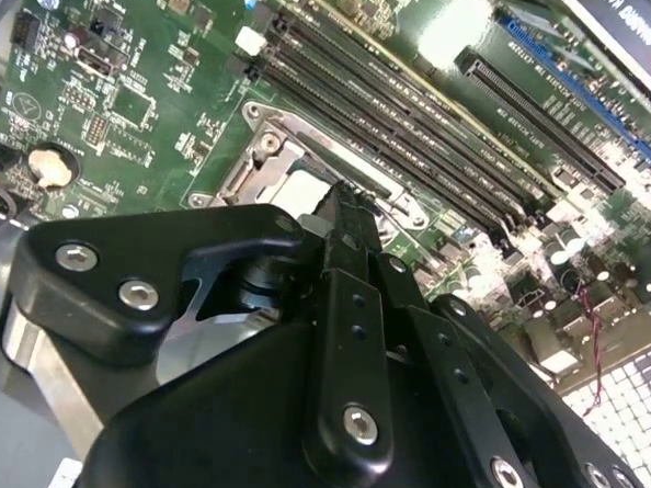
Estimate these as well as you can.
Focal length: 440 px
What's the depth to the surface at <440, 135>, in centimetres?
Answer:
~18.5 centimetres
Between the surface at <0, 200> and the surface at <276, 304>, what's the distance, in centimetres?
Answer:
~18.1 centimetres
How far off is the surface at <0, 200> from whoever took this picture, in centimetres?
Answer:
~20.8 centimetres
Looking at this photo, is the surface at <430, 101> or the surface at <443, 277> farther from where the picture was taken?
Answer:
The surface at <443, 277>
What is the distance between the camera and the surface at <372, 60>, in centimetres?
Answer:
~16.8 centimetres
